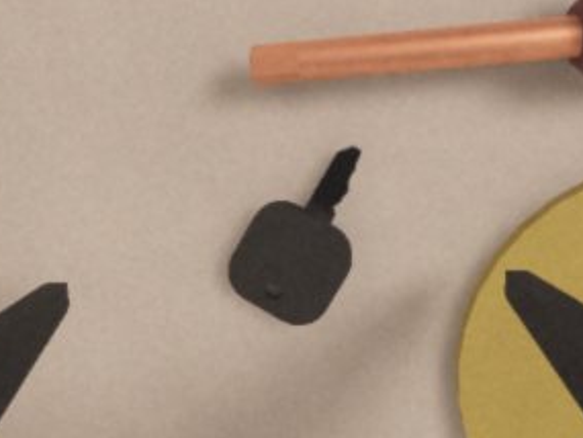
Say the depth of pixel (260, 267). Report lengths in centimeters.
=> Looks like 13.5 cm.
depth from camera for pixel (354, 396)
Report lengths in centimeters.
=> Pixel (354, 396) sits about 14.6 cm away.
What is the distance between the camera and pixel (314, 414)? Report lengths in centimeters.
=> The camera is 14.8 cm from pixel (314, 414).
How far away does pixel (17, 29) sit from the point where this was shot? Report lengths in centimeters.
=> It's about 12.7 cm away.
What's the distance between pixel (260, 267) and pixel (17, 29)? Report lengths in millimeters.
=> I get 79 mm.
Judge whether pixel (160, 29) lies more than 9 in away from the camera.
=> No.
